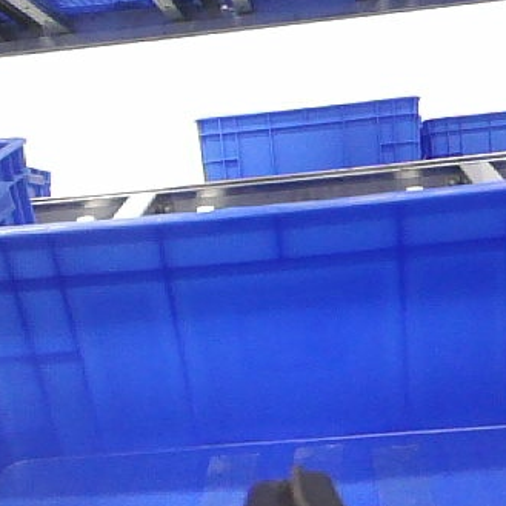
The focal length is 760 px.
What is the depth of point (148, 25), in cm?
206.5
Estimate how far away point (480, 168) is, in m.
1.06
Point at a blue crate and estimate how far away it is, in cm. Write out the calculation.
Position in the image: (371, 133)
Opposite edges: (202, 151), (419, 128)
Span in pixels = sqrt((419 - 202)**2 + (151 - 128)**2) = 218 px
True span ~ 42.8 cm
Depth = focal length * true span / span in pixels = 760 * 42.8 / 218 = 149.2 cm
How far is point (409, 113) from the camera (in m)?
1.46
